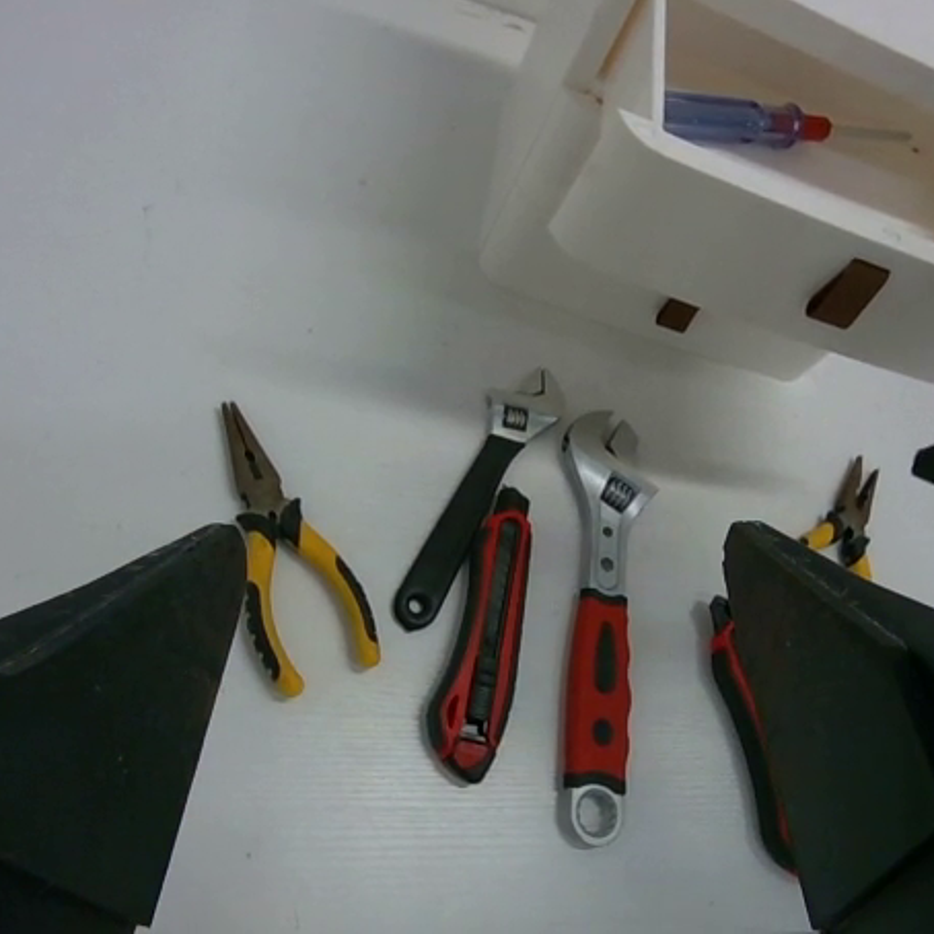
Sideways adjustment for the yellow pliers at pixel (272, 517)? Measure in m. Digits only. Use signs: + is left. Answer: 0.118
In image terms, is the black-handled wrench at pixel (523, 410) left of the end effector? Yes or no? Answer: No
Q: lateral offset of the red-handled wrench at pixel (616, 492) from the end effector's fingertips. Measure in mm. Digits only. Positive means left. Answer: -69
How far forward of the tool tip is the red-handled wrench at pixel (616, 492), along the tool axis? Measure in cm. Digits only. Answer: 21.0
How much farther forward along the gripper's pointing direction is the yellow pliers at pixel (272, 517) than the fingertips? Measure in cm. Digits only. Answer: 15.4
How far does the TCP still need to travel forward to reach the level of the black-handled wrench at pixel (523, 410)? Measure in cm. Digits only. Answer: 25.3
